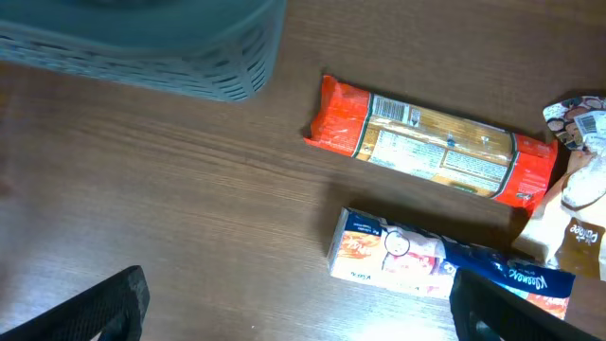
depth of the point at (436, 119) The depth is 0.368 m.
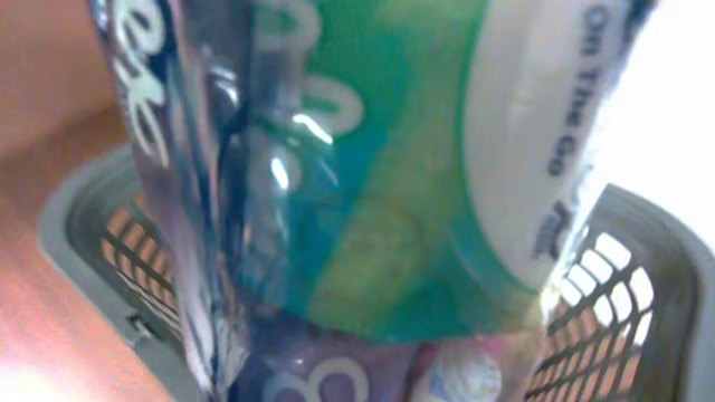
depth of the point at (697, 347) The depth is 0.201 m.
